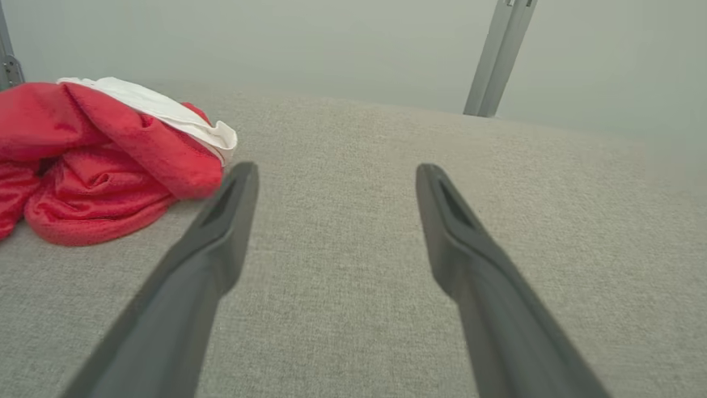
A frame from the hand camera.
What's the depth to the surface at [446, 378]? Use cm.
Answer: Approximately 22.1 cm.
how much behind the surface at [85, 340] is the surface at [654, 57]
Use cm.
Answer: The gap is 52.4 cm.
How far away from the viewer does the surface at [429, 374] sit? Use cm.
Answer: Somewhere near 22.1 cm.
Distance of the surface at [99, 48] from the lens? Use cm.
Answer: About 66.0 cm from the camera.
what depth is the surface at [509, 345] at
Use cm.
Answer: That's 6.9 cm.
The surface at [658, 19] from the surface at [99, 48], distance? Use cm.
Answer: Just about 100.2 cm.
